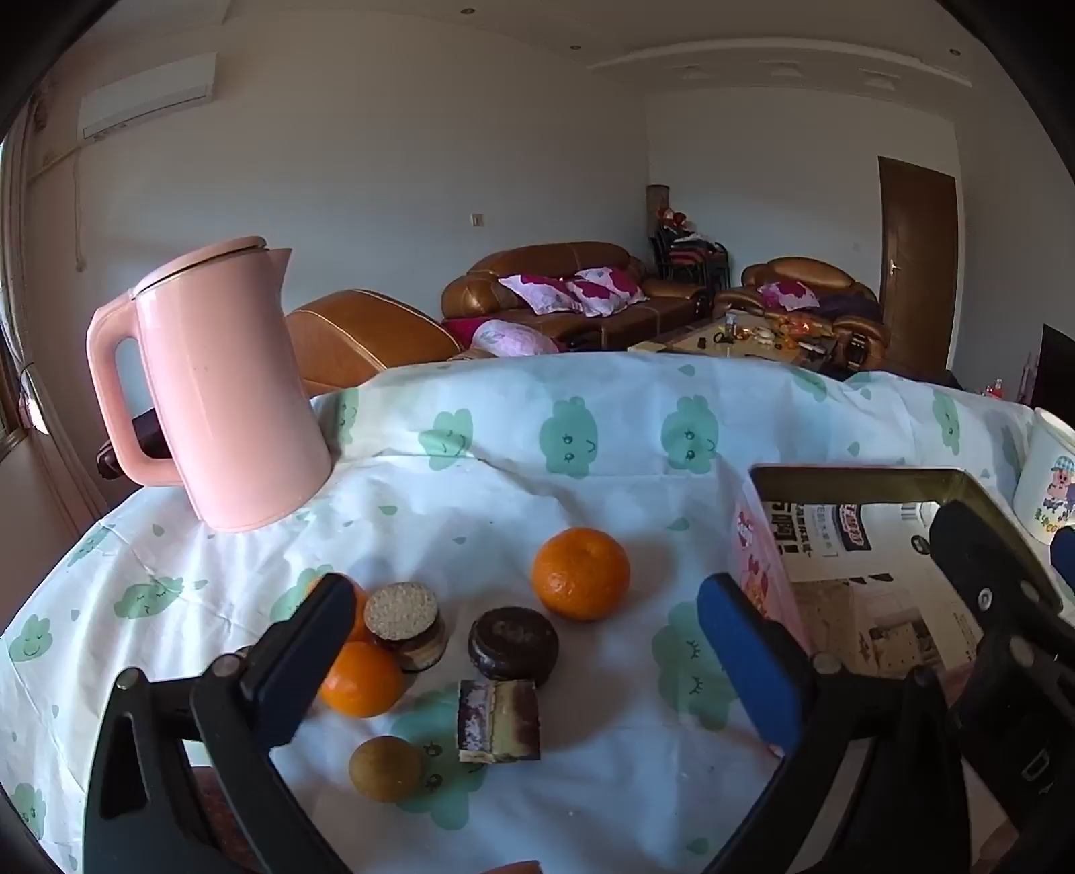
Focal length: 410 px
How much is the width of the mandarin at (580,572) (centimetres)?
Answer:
That'd be about 4.6cm.
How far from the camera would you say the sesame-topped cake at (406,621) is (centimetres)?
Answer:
Close to 16.1cm.
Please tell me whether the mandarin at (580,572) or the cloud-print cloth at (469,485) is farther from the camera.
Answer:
Farther: the cloud-print cloth
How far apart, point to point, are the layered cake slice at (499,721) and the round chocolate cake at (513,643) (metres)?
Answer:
About 0.040m apart.
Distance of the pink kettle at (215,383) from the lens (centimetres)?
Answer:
Looks like 22.3cm.
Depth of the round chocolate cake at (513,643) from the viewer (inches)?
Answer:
6.2in or so.
